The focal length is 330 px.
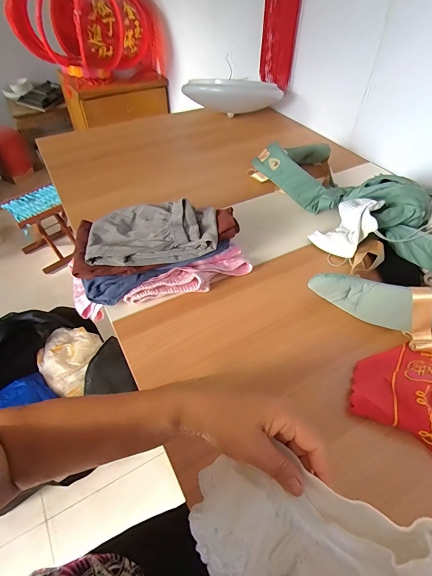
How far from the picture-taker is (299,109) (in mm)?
1107

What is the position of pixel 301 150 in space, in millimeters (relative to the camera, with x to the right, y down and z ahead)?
(222, -356, 854)

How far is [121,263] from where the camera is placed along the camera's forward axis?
0.552 metres

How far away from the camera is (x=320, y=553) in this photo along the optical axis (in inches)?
9.99

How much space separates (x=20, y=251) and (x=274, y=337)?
1.587m

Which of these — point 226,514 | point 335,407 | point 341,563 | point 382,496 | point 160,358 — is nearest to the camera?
point 341,563

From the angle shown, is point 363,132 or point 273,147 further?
point 363,132

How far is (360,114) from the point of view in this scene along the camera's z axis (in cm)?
91.5

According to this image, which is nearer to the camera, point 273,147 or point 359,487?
point 359,487

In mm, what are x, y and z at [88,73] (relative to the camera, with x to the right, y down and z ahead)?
(-671, -1134, 1740)

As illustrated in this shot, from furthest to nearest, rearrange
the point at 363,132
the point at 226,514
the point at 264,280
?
the point at 363,132, the point at 264,280, the point at 226,514

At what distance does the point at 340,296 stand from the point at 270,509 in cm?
35.0

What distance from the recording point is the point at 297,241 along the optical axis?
2.284 feet

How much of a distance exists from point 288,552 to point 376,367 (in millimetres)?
281

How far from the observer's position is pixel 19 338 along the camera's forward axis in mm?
981

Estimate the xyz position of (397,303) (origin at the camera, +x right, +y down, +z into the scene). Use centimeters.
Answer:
(27.3, 2.3, 49.7)

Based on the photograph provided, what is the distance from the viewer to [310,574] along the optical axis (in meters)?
0.260

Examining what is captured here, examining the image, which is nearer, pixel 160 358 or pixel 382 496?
pixel 382 496

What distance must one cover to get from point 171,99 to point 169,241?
1.687 m

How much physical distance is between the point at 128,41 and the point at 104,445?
1.951m

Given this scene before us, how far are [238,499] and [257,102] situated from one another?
3.785 ft

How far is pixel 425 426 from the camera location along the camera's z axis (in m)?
0.405

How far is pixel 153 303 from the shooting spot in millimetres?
561
